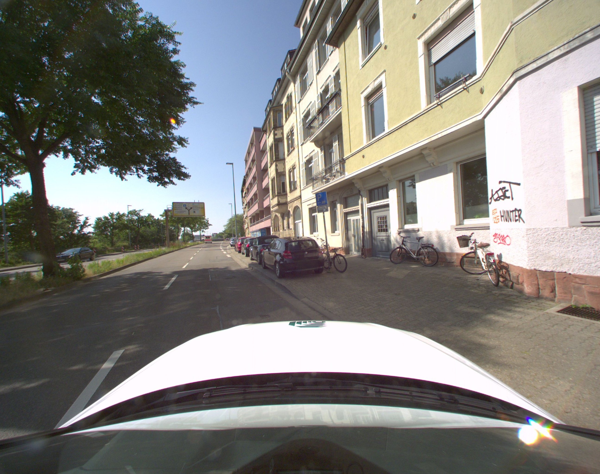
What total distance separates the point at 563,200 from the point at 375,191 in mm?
8001

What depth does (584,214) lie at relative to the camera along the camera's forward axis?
3.63 metres

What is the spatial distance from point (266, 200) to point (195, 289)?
25093 mm

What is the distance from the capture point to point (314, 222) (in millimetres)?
17679

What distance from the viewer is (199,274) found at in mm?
10136

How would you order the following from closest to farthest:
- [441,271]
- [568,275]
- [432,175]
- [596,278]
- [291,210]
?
[596,278] → [568,275] → [441,271] → [432,175] → [291,210]

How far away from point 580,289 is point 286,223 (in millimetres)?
20422

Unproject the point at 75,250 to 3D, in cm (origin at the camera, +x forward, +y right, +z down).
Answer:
(945, -964, 59)

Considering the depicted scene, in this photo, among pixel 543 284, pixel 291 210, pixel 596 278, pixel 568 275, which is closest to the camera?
pixel 596 278

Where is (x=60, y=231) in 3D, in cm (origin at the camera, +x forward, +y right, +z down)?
(3176, -3452, -56)

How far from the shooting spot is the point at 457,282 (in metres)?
5.46

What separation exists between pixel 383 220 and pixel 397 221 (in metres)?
1.12

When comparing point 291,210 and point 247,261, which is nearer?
point 247,261

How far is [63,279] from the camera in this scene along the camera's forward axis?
28.0 feet

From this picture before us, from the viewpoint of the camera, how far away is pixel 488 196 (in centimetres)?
558

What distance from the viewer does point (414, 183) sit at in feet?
30.0

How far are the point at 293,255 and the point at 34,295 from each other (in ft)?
25.7

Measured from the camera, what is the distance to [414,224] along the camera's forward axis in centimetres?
898

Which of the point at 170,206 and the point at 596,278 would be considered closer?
the point at 596,278

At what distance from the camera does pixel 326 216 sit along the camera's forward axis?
15.0 metres

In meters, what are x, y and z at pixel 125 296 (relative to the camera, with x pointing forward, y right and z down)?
(6.45, -5.14, 1.73)

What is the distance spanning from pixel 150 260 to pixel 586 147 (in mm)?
23987
